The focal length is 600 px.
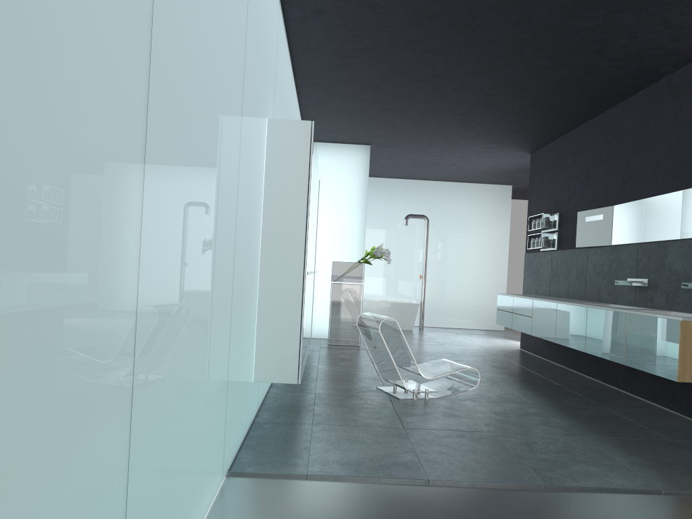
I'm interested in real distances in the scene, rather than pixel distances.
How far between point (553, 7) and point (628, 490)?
4.07m

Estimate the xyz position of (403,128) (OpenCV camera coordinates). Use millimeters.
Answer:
(966, -2433, 10136)

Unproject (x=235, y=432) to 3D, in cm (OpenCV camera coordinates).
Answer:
(-76, 111, 414)

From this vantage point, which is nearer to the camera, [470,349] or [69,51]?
[69,51]

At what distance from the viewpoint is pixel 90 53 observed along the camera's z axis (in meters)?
1.39

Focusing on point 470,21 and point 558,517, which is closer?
point 558,517

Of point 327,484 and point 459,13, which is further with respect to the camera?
point 459,13

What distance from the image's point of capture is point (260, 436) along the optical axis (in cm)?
468

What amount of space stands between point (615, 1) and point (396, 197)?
33.7ft

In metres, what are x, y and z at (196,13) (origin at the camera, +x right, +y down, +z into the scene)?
(-0.59, -1.04, 2.39)

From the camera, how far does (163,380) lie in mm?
2191

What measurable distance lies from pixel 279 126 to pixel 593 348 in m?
4.35

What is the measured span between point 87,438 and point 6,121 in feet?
2.68

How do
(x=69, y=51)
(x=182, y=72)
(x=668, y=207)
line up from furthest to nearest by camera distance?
(x=668, y=207)
(x=182, y=72)
(x=69, y=51)

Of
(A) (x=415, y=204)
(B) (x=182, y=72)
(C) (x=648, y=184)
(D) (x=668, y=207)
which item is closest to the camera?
(B) (x=182, y=72)

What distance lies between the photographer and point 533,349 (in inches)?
429

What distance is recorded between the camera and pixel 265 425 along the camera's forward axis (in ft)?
16.5

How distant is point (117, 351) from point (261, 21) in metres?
3.33

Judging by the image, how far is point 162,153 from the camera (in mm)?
2018

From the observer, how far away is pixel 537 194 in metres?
11.1

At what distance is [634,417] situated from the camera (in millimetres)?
6102

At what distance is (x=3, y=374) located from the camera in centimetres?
109

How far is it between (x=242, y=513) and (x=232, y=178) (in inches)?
73.5
